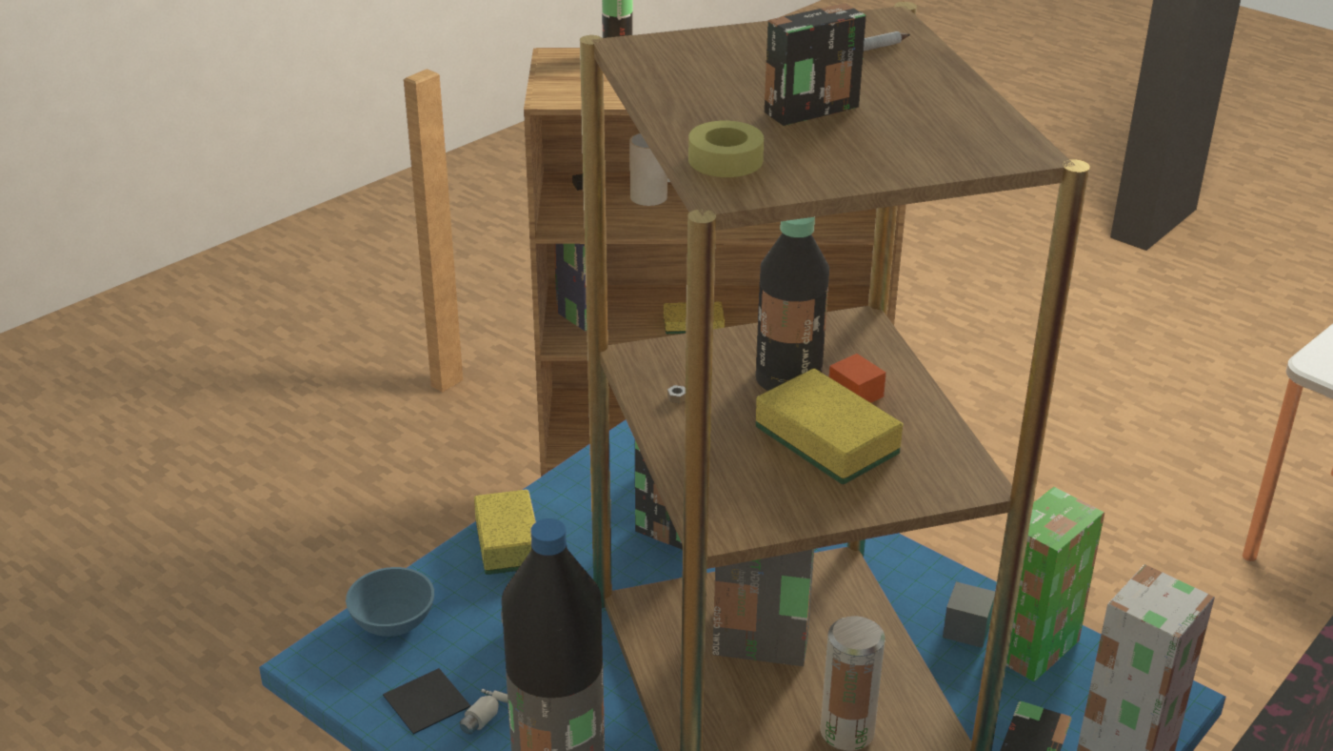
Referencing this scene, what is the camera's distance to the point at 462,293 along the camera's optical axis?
13.524 feet

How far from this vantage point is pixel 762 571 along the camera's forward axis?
1.630m

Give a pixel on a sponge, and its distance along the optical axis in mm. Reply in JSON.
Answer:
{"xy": [504, 529], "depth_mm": 1831}

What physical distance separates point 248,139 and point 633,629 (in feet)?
9.366

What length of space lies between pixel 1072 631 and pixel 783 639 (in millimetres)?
307

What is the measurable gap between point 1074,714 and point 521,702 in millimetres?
572

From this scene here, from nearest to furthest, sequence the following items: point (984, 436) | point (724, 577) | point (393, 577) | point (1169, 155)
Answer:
1. point (724, 577)
2. point (393, 577)
3. point (984, 436)
4. point (1169, 155)

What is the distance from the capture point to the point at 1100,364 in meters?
3.875

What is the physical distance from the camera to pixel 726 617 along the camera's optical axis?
1672 millimetres

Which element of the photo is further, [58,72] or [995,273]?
[995,273]

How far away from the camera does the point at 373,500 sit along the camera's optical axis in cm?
343.8

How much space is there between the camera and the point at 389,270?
4212 millimetres

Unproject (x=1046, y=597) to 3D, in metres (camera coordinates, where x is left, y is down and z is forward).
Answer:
(-0.376, 0.219, 1.630)

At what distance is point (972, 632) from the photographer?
1.729m

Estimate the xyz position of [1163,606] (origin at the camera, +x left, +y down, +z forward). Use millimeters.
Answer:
(-441, 205, 1466)

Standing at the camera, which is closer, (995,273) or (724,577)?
(724,577)

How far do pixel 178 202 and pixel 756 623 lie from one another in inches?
114.70

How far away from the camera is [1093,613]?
10.392 feet
